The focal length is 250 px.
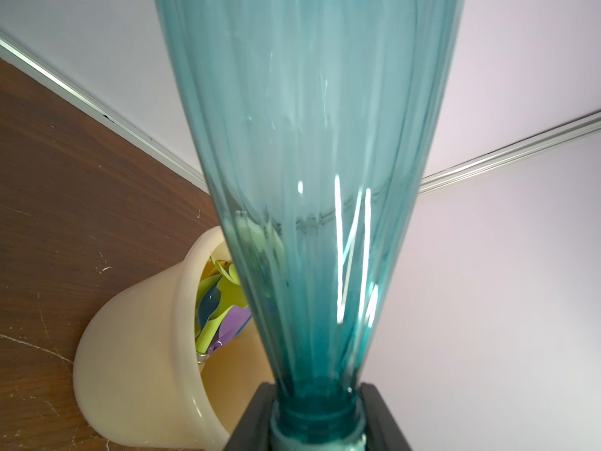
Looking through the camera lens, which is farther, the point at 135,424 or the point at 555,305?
the point at 555,305

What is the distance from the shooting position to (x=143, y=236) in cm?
38.1

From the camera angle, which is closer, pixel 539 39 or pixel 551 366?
pixel 539 39

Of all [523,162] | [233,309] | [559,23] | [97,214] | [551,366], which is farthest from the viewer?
[523,162]

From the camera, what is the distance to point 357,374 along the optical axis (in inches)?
2.83

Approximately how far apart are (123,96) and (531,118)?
770 millimetres

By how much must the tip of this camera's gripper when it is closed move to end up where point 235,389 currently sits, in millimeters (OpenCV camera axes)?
(-88, 141, 227)

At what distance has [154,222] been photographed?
1.331ft

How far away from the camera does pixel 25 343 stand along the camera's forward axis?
0.235 metres

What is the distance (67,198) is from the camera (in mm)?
313

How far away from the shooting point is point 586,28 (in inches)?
15.16

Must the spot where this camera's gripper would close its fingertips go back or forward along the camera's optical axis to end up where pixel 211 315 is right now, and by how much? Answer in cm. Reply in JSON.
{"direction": "forward", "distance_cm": 18.1}

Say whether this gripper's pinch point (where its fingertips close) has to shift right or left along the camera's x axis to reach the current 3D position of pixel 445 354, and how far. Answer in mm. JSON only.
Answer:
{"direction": "right", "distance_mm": 326}

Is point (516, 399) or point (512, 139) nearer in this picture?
point (516, 399)

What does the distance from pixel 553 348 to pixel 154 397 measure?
0.689 metres

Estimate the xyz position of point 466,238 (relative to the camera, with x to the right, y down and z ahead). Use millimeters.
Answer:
(406, 30, 593)

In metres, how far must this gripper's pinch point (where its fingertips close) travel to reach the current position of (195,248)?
0.151

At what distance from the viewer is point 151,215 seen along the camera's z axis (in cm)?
40.5

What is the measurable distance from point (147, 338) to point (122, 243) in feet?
0.664

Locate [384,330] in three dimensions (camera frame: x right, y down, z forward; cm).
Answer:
(21.5, 25.0, 61.6)

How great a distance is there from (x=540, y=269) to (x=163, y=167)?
0.780m

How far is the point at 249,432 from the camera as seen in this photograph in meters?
0.065

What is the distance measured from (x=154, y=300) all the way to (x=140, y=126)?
1.112ft

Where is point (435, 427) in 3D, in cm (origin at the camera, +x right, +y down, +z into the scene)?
(29.7, 41.5, 51.4)

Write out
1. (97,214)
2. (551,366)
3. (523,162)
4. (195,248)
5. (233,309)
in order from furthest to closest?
(523,162) > (551,366) > (97,214) > (233,309) > (195,248)

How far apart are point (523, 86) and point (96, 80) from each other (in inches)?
27.57

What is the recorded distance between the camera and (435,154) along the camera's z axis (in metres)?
0.608
